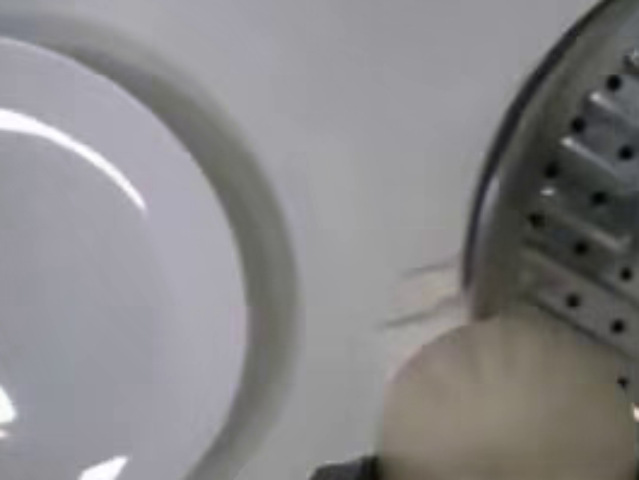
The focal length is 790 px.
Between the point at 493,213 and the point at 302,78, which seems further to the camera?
the point at 302,78

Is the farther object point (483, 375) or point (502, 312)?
point (502, 312)

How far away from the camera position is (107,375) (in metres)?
0.548

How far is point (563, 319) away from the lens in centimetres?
35.6

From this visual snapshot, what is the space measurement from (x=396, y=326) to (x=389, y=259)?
0.148 ft

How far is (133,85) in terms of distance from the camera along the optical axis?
51.9 cm

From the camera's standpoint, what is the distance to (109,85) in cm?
49.4

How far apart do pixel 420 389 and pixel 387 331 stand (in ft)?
0.953

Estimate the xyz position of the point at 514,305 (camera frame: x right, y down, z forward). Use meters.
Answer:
(0.091, 0.030, 0.357)

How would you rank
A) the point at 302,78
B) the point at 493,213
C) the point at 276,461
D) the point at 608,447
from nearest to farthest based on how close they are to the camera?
the point at 608,447, the point at 493,213, the point at 302,78, the point at 276,461

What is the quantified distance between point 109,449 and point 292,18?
12.08 inches

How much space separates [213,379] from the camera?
523 millimetres

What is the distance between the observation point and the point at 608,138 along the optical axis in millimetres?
339

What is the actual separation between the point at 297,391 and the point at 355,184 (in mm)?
144

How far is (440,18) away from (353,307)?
189mm

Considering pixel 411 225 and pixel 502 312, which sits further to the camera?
pixel 411 225

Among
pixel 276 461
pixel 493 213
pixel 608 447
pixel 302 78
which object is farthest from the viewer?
pixel 276 461

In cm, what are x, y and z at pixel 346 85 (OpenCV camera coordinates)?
(1.9, -9.4, 49.7)

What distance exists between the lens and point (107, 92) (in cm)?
49.7

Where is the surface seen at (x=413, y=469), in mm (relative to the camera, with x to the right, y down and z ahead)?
(27, 65, 220)

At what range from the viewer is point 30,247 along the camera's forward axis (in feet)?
1.778

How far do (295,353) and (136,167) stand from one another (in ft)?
0.498

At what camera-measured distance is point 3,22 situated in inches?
20.69
